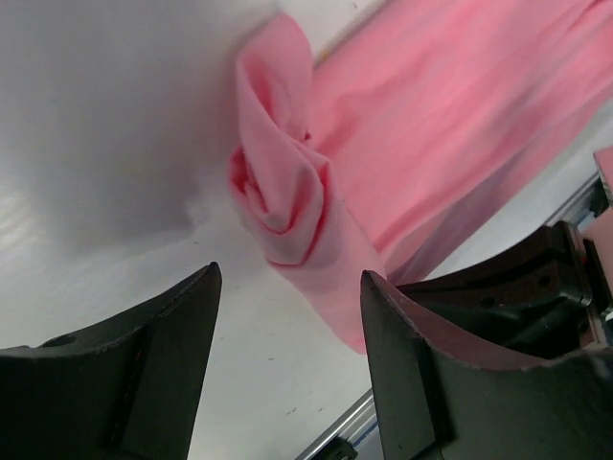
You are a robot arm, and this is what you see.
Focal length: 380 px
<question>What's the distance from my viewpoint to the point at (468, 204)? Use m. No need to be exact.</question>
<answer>0.28 metres</answer>
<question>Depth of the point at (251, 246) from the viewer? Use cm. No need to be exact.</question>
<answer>19 centimetres</answer>
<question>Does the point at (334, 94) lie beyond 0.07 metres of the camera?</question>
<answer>yes</answer>
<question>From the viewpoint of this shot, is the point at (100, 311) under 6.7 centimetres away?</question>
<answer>no</answer>
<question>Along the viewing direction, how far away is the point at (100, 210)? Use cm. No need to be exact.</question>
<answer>14 centimetres</answer>
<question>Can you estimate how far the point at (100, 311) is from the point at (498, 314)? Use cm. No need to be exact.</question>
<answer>20 centimetres</answer>
